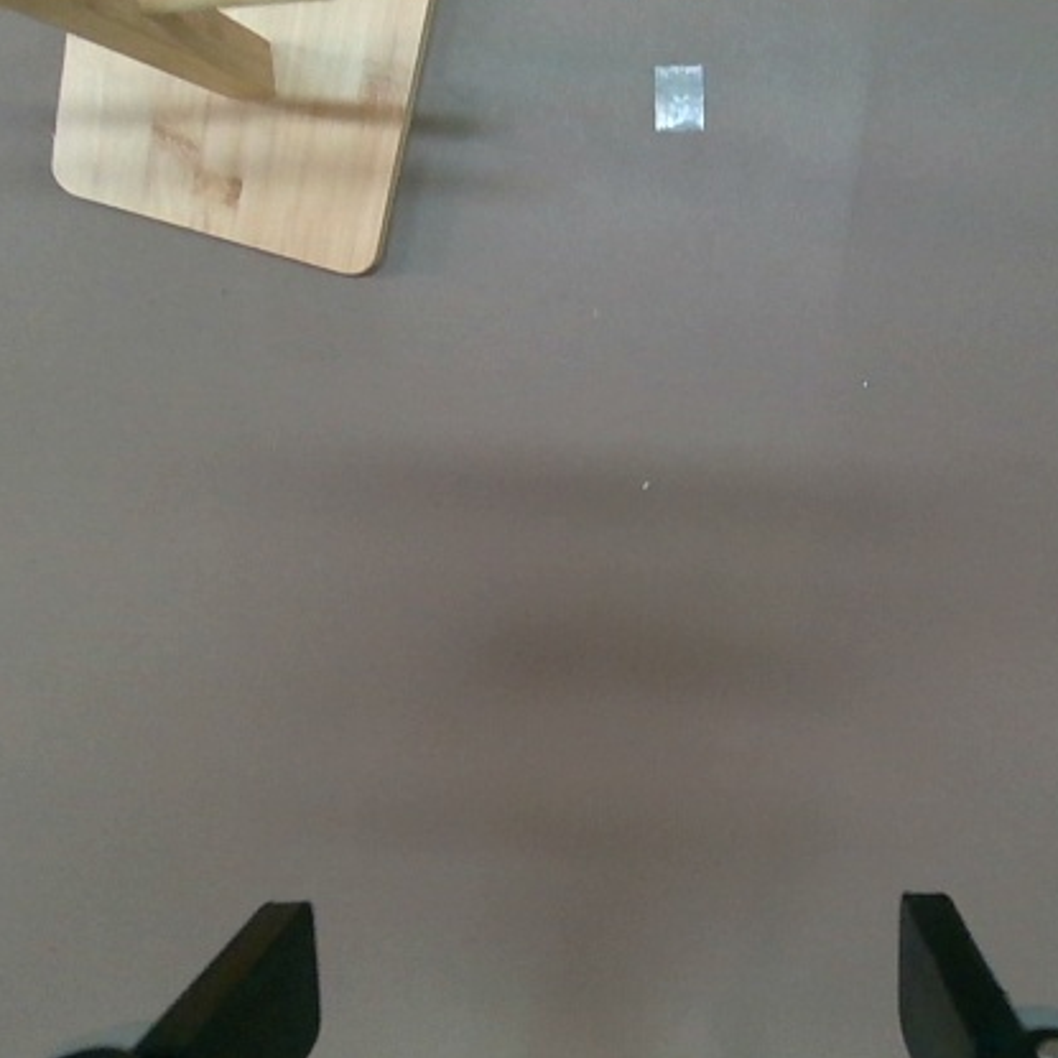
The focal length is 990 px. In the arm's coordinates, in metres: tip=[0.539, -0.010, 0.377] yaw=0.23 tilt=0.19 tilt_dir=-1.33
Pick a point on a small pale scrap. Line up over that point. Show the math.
Small pale scrap: pixel (681, 87)
Where the gripper would land: (653, 461)
Error right in the picture ≈ 0.019 m
Error up in the picture ≈ 0.187 m
Picture right, in the arm's axes = (cos(yaw), sin(yaw)) = (cos(0.23), sin(0.23)) = (0.974, 0.228)
Picture up, in the arm's axes = (-sin(yaw), cos(yaw)) = (-0.228, 0.974)
Move = error right · picture right + error up · picture up = 0.019 · (0.974, 0.228) + 0.187 · (-0.228, 0.974) = (-0.024, 0.186) m
New position = tip + move = (0.539, -0.010) + (-0.024, 0.186) = (0.515, 0.176) m
Length of the move = √((-0.024)² + 0.186²) = 0.188 m
Lined up before moving (within 0.02 m)? 0.188 ≥ 0.02, so no
